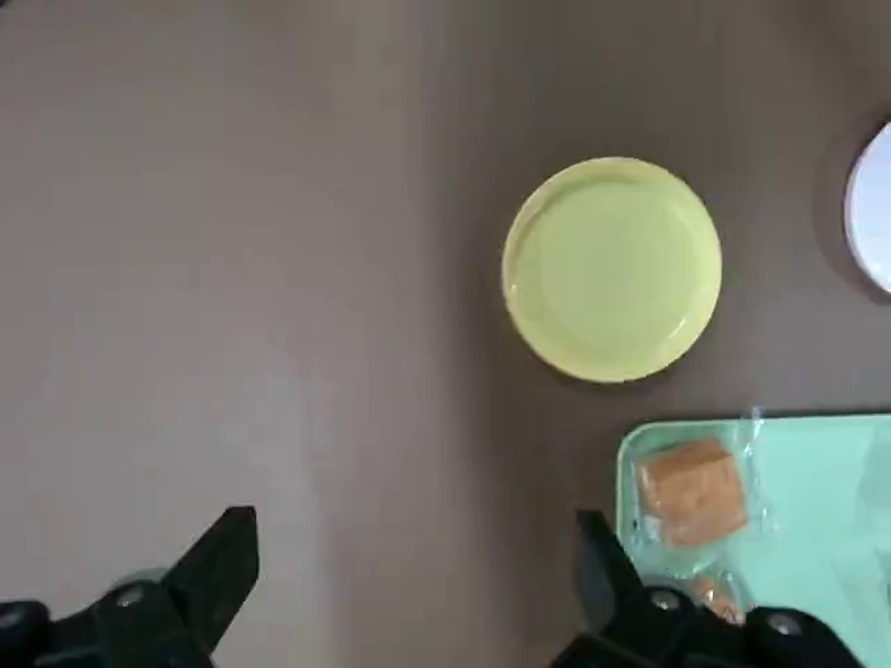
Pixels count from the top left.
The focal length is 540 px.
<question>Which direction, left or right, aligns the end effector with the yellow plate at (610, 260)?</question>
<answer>Right</answer>
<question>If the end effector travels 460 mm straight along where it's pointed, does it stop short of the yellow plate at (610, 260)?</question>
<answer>No</answer>
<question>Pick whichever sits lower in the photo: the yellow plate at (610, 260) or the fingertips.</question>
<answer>The fingertips</answer>
